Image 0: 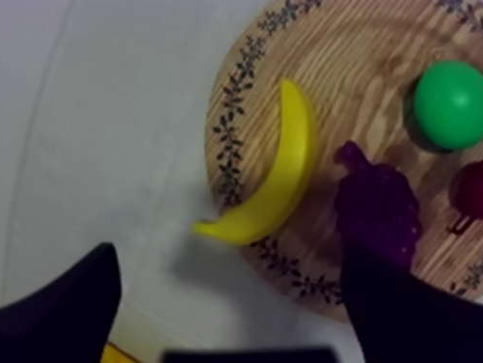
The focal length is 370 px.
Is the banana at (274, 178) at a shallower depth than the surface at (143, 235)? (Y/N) Y.
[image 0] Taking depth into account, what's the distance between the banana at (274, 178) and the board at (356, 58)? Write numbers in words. Thirteen centimetres.
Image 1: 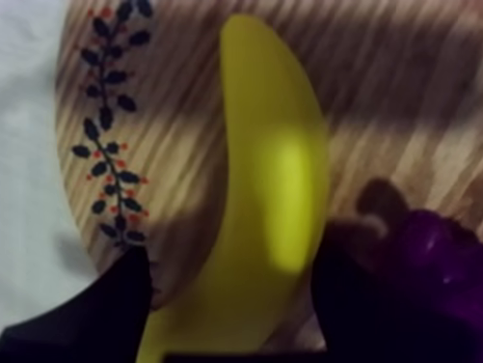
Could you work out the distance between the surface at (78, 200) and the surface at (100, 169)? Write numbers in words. Two centimetres.
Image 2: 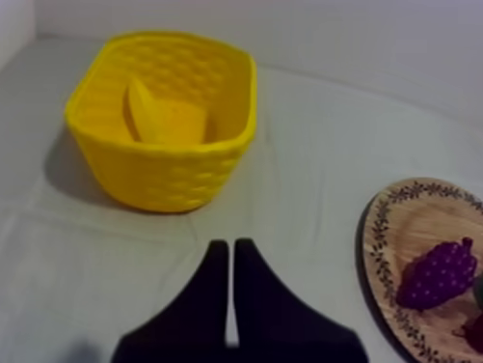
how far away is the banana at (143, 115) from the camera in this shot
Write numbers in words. Fifty centimetres.
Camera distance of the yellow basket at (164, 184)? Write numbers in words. Thirty-six centimetres.
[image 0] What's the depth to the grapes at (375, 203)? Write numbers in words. Twenty-seven centimetres.
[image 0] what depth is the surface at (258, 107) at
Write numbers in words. Thirty-three centimetres.
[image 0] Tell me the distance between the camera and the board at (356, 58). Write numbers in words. Thirty-one centimetres.
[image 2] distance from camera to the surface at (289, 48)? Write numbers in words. Sixty-five centimetres.
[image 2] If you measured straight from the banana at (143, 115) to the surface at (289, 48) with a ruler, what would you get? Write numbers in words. Thirty-one centimetres.
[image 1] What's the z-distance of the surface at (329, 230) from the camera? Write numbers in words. Fourteen centimetres.
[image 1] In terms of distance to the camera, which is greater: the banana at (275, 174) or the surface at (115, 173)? The surface at (115, 173).
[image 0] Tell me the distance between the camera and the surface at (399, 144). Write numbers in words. Thirty centimetres.
